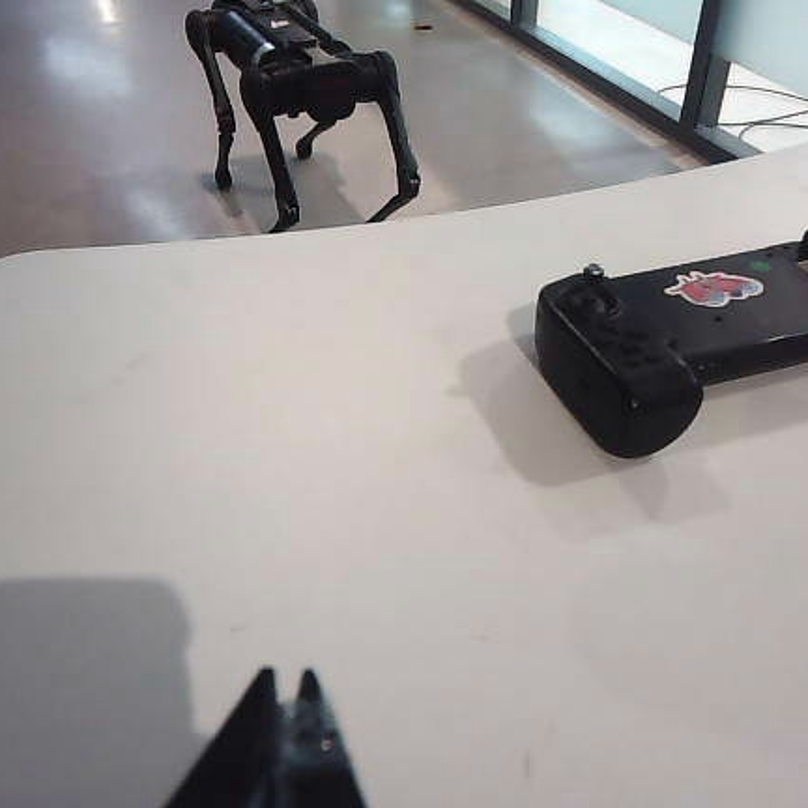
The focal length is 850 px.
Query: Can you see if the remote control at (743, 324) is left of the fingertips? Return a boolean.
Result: false
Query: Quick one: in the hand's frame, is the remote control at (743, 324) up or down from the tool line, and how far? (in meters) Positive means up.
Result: -0.111
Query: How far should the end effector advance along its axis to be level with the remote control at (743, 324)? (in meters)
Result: 0.320
